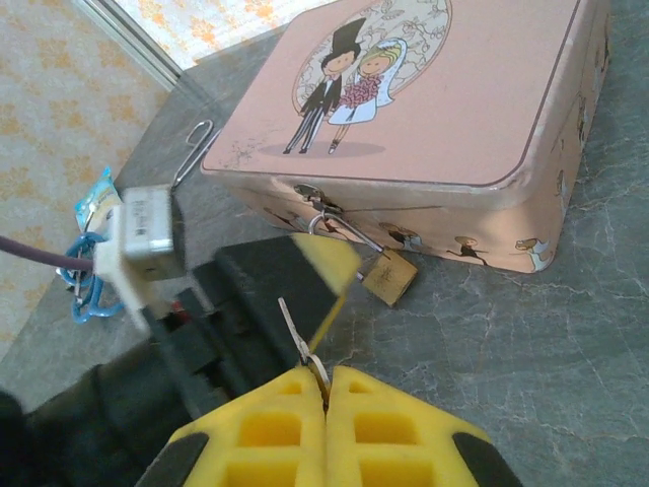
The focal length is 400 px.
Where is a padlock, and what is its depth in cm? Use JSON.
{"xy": [390, 277], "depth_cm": 24.8}
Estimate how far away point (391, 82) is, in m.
0.232
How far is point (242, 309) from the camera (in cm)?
16.6
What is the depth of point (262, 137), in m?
0.282
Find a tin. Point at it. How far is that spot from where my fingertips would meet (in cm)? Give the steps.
Where the fingertips would meet: pixel (330, 389), depth: about 9.3 cm
Tin: pixel (426, 101), depth: about 20.7 cm
Forward = object depth - fingertip depth = 20.7 - 9.3 = 11.4 cm
Right of the fingertips: about 5.1 cm
Down from the fingertips: about -10.8 cm
Total distance = sqrt(forward^2 + right^2 + down^2) = sqrt(11.4^2 + 5.1^2 + (-10.8)^2) = 16.5 cm
